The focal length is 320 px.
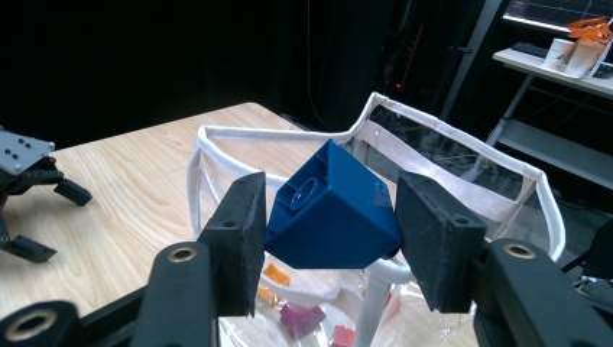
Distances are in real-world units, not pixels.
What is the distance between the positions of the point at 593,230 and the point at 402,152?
191.9 cm

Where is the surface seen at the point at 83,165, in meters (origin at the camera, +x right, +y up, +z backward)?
(-0.353, 0.013, -0.495)

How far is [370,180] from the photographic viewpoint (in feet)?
0.381

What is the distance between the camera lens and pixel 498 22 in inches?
65.97

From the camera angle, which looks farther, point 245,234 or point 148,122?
point 148,122

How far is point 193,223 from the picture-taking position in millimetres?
298

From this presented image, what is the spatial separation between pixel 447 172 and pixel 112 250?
1.323 ft

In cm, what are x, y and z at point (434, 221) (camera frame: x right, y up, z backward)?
(3.1, -1.2, -7.6)

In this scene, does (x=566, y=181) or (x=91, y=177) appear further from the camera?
(x=566, y=181)

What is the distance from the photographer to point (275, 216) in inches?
3.97

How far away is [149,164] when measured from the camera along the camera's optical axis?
52.2 cm

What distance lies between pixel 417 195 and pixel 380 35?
1.574 m

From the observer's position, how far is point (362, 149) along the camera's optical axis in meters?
0.382

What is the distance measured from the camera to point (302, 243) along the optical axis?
0.312 ft

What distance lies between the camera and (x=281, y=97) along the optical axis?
1.780 m

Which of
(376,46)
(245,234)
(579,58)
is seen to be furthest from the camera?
(376,46)

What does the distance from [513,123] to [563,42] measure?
581 mm
